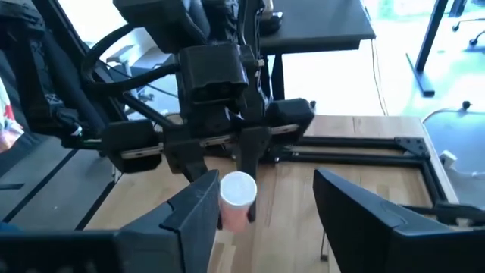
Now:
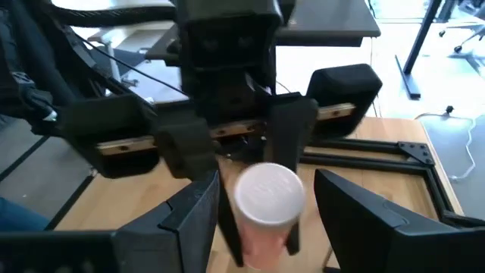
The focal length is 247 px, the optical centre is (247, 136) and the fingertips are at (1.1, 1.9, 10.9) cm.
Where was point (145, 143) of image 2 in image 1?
[154, 151]
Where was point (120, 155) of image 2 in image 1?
[135, 158]
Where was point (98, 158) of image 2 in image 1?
[120, 161]
